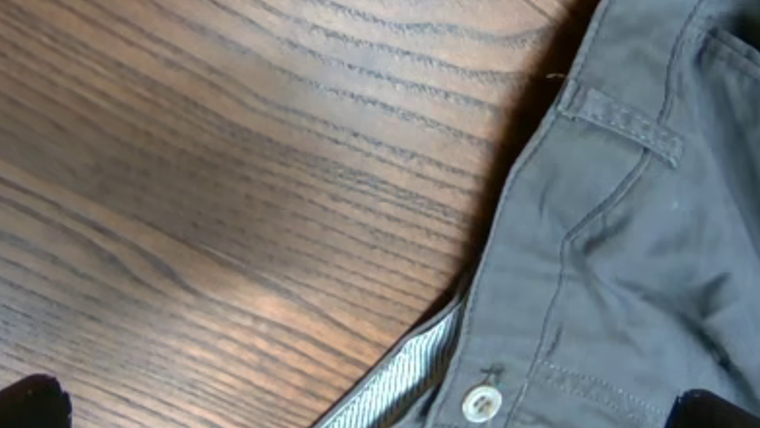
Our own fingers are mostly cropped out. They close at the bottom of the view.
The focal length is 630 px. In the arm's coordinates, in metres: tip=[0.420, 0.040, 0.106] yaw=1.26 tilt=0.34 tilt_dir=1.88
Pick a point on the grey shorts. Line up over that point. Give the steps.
Grey shorts: pixel (739, 248)
Spot straight below the gripper: (268, 206)
Gap right in the image: about 0.165 m
Gap up in the image: about -0.020 m
Image right, in the arm's axes = (cos(yaw), sin(yaw)) = (cos(1.26), sin(1.26)) = (0.306, 0.952)
Image up, in the arm's axes = (-sin(yaw), cos(yaw)) = (-0.952, 0.306)
Move = gap right * image right + gap up * image up = 0.165 * (0.306, 0.952) + (-0.020) * (-0.952, 0.306) = (0.070, 0.151) m
New position = tip + move = (0.420, 0.040) + (0.070, 0.151) = (0.490, 0.191) m
Length of the move = sqrt(0.070^2 + 0.151^2) = 0.166 m
Lined up before moving (within 0.02 m)? 0.166 >= 0.02, so no
